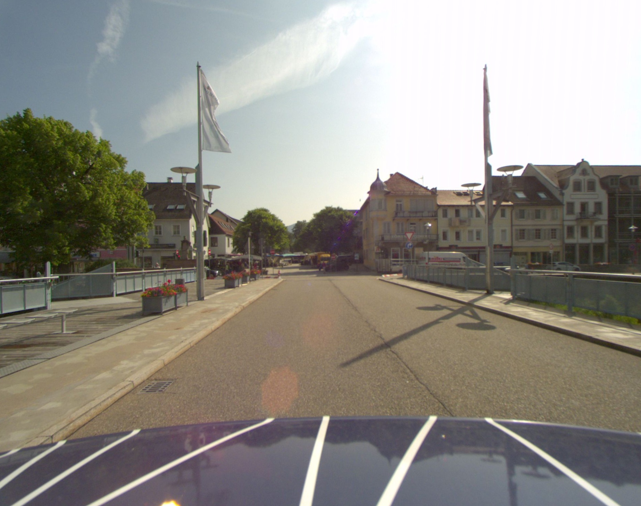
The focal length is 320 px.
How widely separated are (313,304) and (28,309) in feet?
27.7

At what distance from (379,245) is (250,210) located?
67.3ft

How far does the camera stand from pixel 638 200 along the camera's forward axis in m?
47.1

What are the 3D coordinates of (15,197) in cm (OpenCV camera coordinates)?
(-2039, -369, 2170)

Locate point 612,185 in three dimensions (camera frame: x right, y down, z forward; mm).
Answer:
(44068, -10164, 46914)

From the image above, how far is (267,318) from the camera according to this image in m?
9.08

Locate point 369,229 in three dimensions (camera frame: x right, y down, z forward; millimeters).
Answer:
(7774, -3590, 49234)

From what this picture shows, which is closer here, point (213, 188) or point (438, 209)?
point (213, 188)

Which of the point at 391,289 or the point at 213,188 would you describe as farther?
the point at 391,289

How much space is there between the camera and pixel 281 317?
9.25m

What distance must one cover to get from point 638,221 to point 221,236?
6623 cm

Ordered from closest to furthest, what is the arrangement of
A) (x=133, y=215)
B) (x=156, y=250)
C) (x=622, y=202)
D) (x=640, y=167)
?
(x=133, y=215), (x=156, y=250), (x=622, y=202), (x=640, y=167)

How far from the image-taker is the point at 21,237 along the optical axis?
872 inches

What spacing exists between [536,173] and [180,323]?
191ft

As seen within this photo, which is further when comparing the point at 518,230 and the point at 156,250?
the point at 518,230

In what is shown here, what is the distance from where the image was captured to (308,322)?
8280 millimetres

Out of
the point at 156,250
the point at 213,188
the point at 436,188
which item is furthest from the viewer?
the point at 436,188

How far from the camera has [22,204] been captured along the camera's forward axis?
20.5 m

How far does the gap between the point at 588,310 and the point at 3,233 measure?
34.5 metres

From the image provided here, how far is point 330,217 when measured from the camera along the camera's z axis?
47.9 metres

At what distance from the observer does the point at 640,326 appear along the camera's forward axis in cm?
620

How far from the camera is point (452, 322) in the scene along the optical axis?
7.89 m

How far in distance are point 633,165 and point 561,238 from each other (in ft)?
77.2
